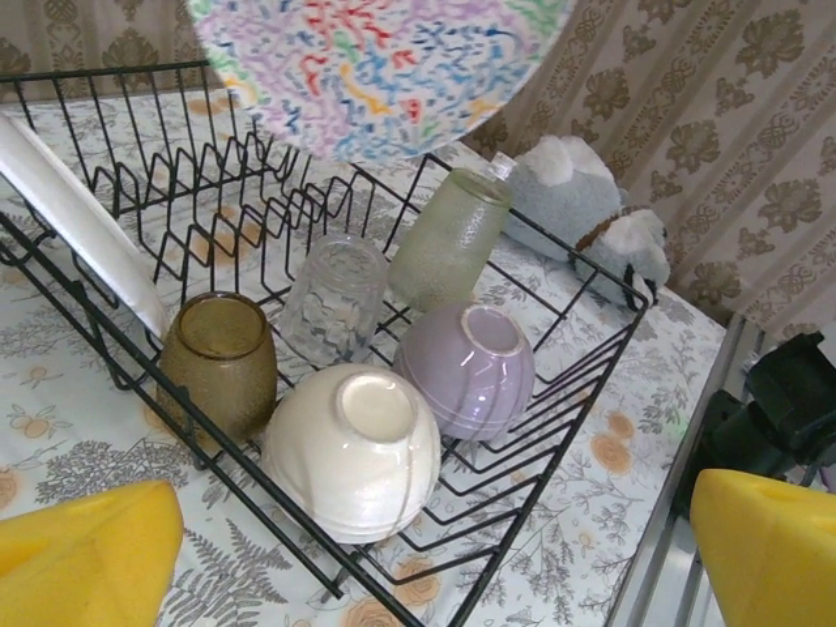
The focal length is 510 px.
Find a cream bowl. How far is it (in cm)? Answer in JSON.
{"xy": [353, 443], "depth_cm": 27.8}
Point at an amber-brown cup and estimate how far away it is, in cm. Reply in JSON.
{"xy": [218, 352], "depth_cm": 26.8}
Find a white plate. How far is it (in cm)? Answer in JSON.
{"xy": [33, 169], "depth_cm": 22.8}
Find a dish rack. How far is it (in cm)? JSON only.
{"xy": [158, 179], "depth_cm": 50.7}
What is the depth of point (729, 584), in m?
0.082
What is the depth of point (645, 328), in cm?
62.0
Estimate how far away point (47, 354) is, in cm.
34.2
